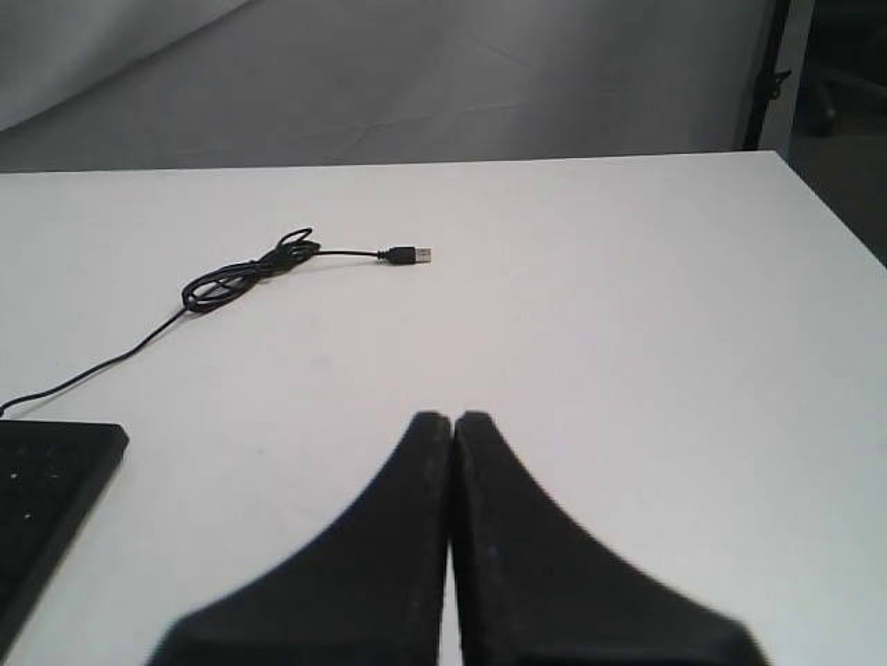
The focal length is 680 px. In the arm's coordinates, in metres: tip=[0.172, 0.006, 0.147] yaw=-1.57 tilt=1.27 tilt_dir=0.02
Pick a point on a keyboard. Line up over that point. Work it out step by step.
Keyboard: pixel (57, 465)
Spot straight below the gripper: below the image
Error right in the image ~ -0.190 m
Error up in the image ~ 0.139 m
Image right, in the arm's axes = (cos(yaw), sin(yaw)) = (cos(-1.57), sin(-1.57)) = (0.001, -1.000)
Image up, in the arm's axes = (-sin(yaw), cos(yaw)) = (1.000, 0.001)
Move = error right * image right + error up * image up = -0.190 * (0.001, -1.000) + 0.139 * (1.000, 0.001) = (0.139, 0.190) m
Target = tip + move = (0.172, 0.006) + (0.139, 0.190) = (0.311, 0.196) m
Length of the move = sqrt(0.139**2 + 0.190**2) = 0.235 m
Lined up before the move (within 0.02 m)? 0.235 >= 0.02, so no
